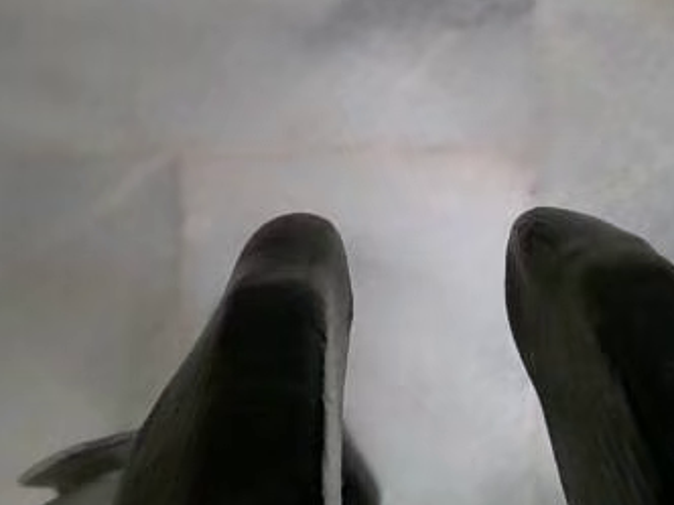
- Is distance camera to point (368, 118) smaller than 90 centimetres?
- yes
- Check whether the distance from the camera to point (441, 67) is below 90 centimetres.
- yes
- What's the distance from my viewpoint to point (445, 493) in cm? A rough figure will do. Say it as you would aloud.
- sixty-five centimetres
